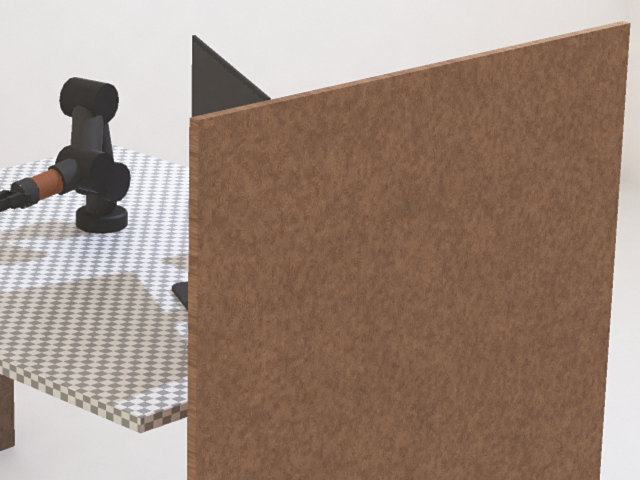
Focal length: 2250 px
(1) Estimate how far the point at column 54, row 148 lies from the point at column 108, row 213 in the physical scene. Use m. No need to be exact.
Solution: 2.4 m
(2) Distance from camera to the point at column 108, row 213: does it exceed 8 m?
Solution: nope
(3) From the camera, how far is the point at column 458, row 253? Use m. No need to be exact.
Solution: 4.0 m
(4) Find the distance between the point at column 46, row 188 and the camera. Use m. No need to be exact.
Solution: 4.4 m
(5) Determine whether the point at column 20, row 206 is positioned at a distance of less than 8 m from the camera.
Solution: yep
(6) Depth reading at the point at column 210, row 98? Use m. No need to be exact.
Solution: 4.3 m
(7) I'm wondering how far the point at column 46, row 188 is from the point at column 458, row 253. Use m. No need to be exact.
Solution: 0.9 m
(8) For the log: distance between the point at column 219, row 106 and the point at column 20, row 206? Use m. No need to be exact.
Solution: 0.5 m
